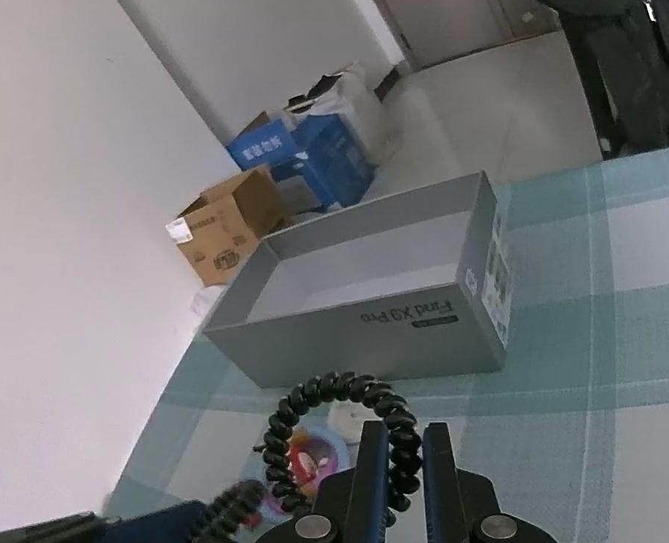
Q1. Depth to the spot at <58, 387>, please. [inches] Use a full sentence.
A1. The range from the camera to the spot at <58, 387> is 36.9 inches.

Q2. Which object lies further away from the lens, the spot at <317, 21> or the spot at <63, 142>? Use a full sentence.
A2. In this photo, of the spot at <317, 21> and the spot at <63, 142>, the more distant one is the spot at <317, 21>.

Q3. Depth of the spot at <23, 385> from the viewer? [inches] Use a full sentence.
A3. The spot at <23, 385> has a depth from the camera of 34.2 inches.

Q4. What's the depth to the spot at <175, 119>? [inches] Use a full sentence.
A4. The spot at <175, 119> sits 50.3 inches from the camera.

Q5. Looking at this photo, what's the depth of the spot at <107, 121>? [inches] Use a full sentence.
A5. The range from the camera to the spot at <107, 121> is 43.5 inches.

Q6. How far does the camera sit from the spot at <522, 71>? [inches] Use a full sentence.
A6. The scene depth at the spot at <522, 71> is 66.6 inches.

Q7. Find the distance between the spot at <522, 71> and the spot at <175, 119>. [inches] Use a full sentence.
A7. As the crow flies, the spot at <522, 71> to the spot at <175, 119> is 54.0 inches.

